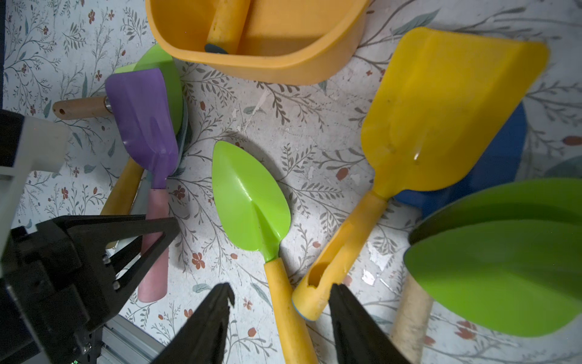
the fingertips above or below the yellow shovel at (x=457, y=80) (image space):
below
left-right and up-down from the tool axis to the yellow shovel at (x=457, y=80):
right 10 cm and up 8 cm
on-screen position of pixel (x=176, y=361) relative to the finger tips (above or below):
below
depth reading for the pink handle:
20 cm
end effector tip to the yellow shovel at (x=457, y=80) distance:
15 cm
